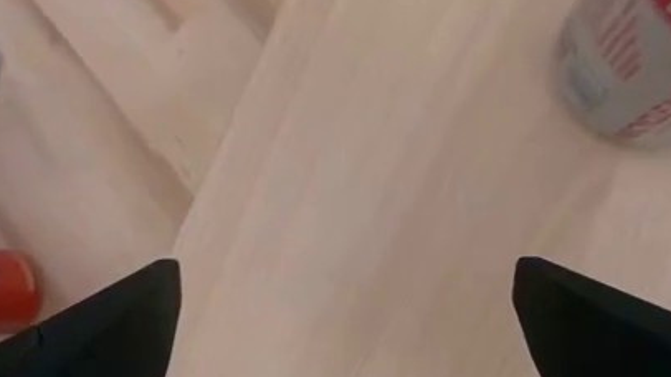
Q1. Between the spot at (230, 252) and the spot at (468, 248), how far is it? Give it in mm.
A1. 94

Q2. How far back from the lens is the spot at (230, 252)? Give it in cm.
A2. 21.9

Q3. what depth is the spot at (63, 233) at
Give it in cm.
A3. 39.6

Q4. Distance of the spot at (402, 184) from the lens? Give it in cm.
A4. 21.0

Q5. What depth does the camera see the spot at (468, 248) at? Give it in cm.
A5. 20.3

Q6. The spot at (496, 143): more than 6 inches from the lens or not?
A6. yep

